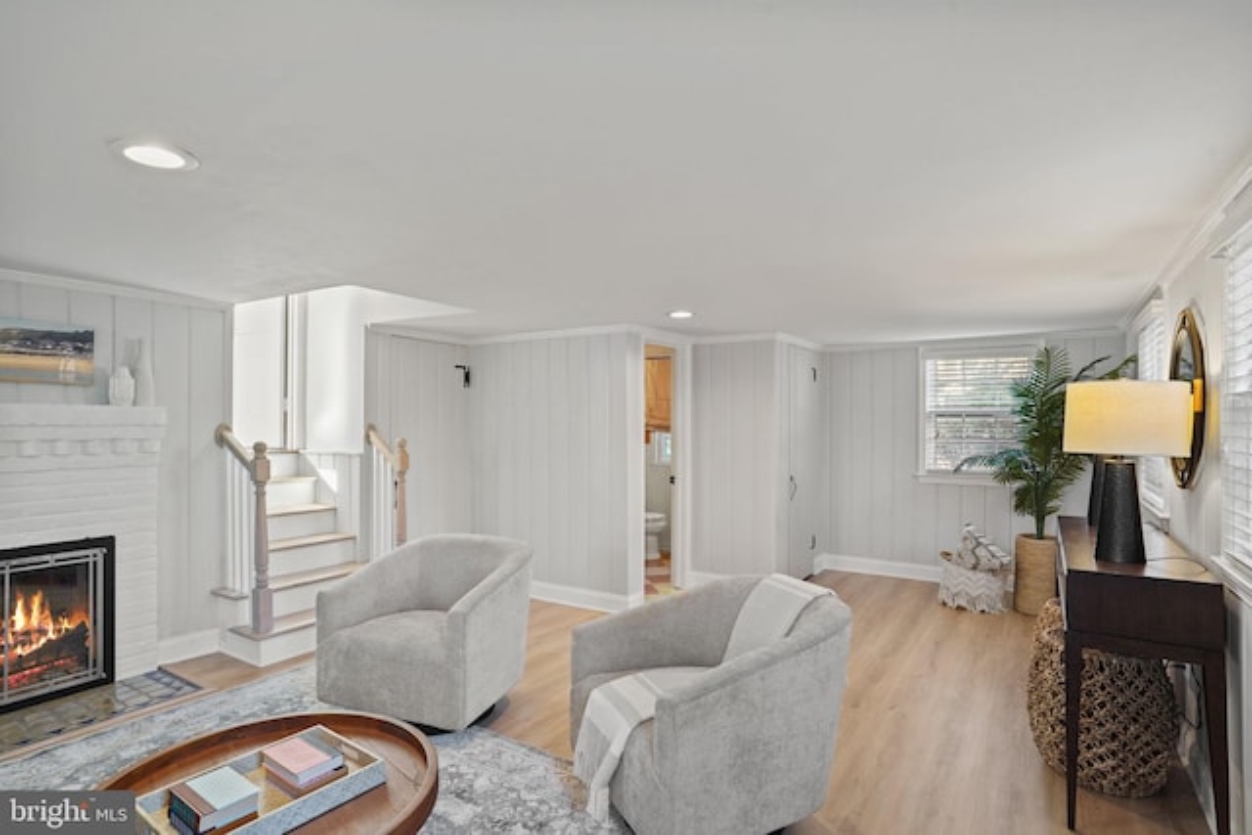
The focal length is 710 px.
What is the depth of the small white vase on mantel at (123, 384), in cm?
376.6
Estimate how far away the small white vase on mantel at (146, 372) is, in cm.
387.5
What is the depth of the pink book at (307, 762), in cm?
194.8
